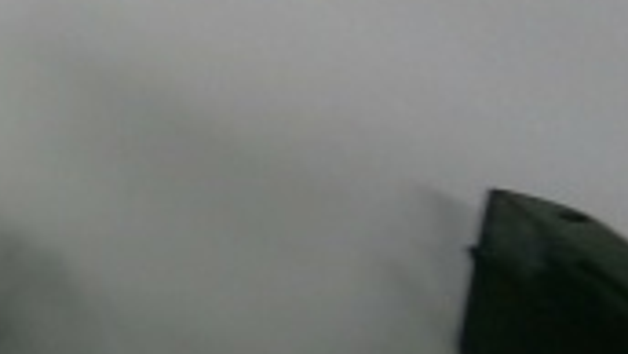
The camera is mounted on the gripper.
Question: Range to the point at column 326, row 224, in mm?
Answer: 145 mm

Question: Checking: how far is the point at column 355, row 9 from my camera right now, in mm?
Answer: 165 mm

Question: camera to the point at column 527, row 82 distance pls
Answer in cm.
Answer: 16.5 cm

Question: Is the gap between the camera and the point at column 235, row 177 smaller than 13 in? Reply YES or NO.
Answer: YES

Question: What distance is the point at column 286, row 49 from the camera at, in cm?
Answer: 15.8 cm

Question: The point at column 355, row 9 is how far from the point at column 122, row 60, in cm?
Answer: 4.8 cm

